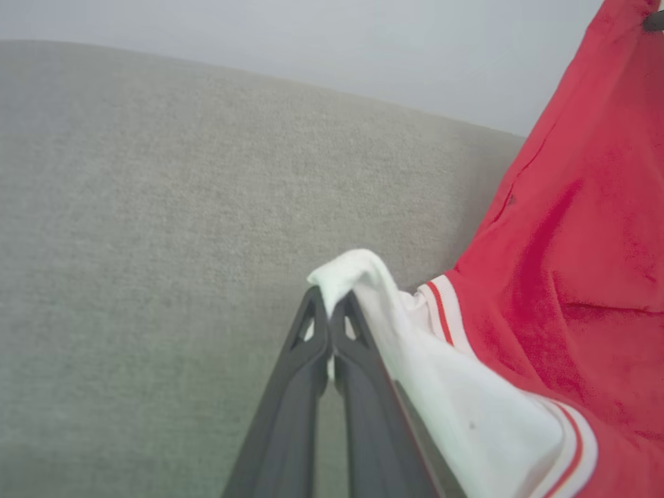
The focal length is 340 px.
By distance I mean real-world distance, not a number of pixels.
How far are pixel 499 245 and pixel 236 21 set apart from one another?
1.580ft

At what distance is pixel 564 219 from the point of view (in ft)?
0.676

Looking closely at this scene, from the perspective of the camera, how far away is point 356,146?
263 mm

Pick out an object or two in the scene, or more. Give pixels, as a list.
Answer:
- white sleeve (377, 291)

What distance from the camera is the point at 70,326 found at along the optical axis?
0.143m

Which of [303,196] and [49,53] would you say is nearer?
[303,196]

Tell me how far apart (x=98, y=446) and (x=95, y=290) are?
0.067 metres

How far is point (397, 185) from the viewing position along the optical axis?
24.3 centimetres

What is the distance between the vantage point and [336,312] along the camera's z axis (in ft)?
0.287

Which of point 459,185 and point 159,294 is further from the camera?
point 459,185

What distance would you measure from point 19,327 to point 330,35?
50.7 cm

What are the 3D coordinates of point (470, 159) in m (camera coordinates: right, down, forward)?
(0.119, -0.077, 0.292)

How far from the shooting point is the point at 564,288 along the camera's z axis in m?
0.193

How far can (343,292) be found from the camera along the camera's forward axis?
0.298ft

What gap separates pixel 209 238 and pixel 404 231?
0.116m

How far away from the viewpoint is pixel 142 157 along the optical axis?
0.211 meters

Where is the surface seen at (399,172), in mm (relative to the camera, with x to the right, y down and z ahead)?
(50, -56, 254)

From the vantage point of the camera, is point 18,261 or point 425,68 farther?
point 425,68
